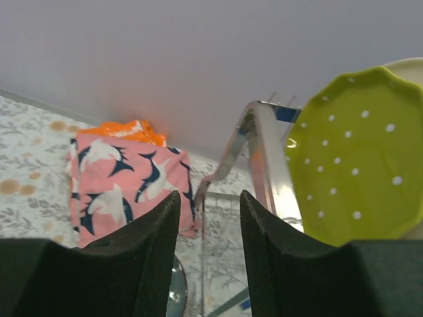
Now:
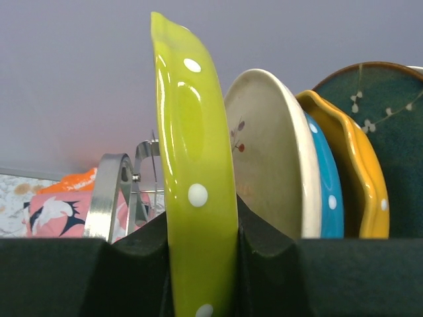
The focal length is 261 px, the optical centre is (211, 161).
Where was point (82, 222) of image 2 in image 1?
[131, 168]
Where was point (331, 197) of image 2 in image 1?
out of view
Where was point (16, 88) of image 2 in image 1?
[88, 22]
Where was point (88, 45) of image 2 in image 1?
out of view
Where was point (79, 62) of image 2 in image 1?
[167, 12]
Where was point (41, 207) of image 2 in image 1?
[89, 147]
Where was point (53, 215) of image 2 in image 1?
[102, 156]
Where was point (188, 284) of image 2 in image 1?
moved
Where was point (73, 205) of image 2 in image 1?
[120, 150]
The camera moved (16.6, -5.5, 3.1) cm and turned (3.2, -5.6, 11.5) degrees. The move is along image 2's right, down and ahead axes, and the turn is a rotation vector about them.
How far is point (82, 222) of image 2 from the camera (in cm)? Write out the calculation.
Match in image 1: (131, 168)
Lens distortion: small
Corrected for the turn = (131, 168) rotated by (-3.2, 5.6, -11.5) degrees = (162, 195)
Parallax in x = 162 - 82 = 80 px
Pixels from centre = 162 - 211 = -49 px
Depth = (focal length * move right - pixels from centre * move ahead) / parallax = (261 * 16.6 - (-49) * 3.1) / 80 = (4332.6 - (-151.9)) / 80 = 4484.5 / 80 = 56.1 cm
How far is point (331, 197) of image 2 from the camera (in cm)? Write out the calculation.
Match in image 1: out of view, so can't triangulate
Estimated depth: about 13.7 cm
